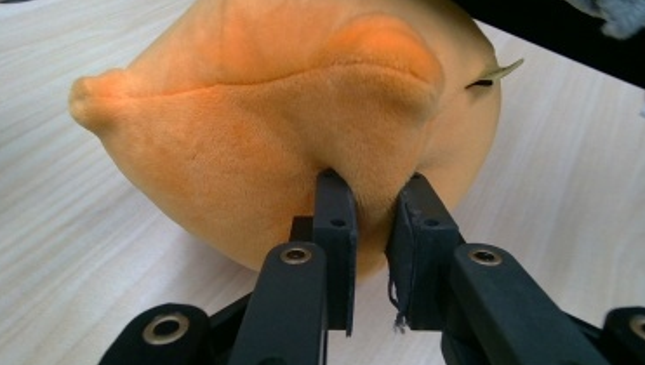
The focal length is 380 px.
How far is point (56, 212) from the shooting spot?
17.7 centimetres

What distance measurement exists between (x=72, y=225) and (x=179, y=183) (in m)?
0.10

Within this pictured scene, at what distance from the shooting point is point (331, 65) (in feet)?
0.28

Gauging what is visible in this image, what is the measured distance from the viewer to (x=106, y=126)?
0.11 metres

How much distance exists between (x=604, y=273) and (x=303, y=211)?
171mm

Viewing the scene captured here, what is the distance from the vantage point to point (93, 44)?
26.1 centimetres

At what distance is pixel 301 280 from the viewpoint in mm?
65

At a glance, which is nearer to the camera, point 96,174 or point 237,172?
point 237,172

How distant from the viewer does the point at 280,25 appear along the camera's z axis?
3.75 inches

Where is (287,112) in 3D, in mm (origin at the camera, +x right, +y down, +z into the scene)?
(-9, -18, 96)

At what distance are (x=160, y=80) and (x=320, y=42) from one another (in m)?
0.05

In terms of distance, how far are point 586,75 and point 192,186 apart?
33.6 centimetres

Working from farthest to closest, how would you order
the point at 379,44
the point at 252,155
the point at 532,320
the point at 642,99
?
the point at 642,99 > the point at 252,155 > the point at 379,44 > the point at 532,320

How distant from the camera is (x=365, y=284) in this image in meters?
0.17

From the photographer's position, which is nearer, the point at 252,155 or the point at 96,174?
the point at 252,155

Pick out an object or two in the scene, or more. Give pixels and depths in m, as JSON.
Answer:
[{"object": "orange plush toy", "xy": [298, 119], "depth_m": 0.096}]

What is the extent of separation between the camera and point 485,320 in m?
0.06

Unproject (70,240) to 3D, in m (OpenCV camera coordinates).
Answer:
(-0.111, 0.026, 0.170)
